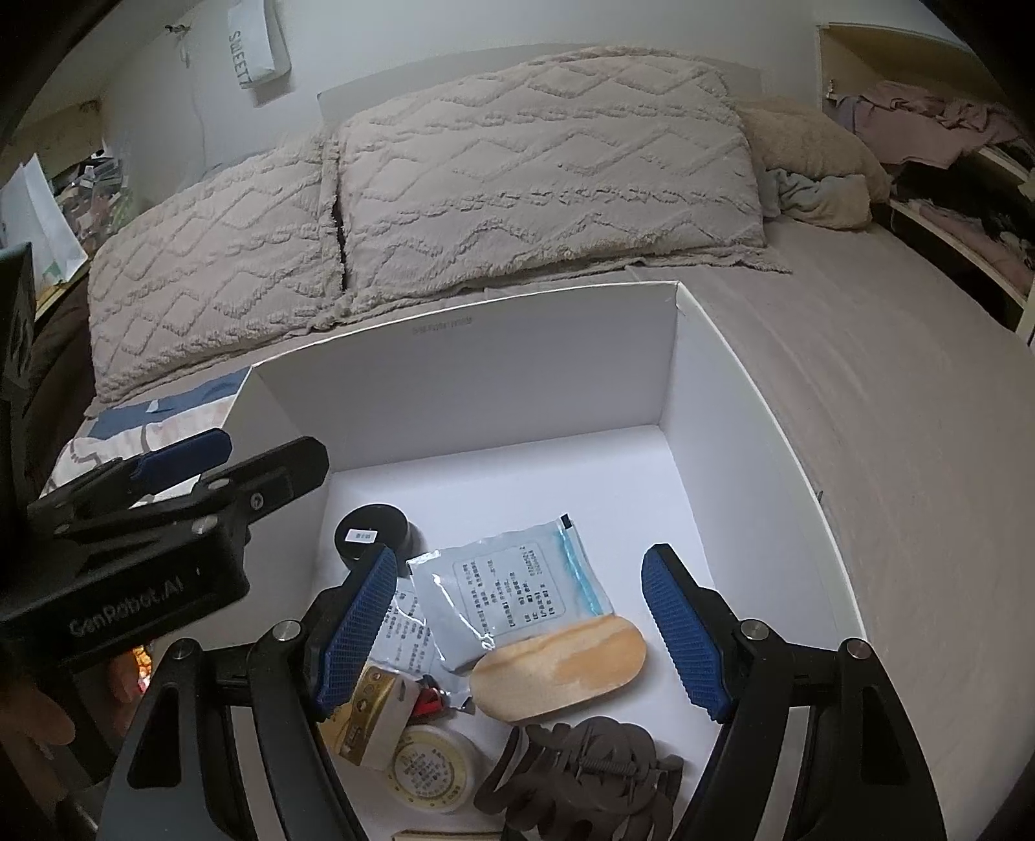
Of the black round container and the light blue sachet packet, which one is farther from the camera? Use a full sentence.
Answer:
Seen from the camera, of the light blue sachet packet and the black round container the further one is the black round container.
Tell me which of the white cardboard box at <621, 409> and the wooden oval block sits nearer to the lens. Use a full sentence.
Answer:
Of the white cardboard box at <621, 409> and the wooden oval block, the lower depth value goes to the wooden oval block.
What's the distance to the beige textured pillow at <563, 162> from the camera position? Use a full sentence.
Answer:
The depth of the beige textured pillow at <563, 162> is 17.5 inches.
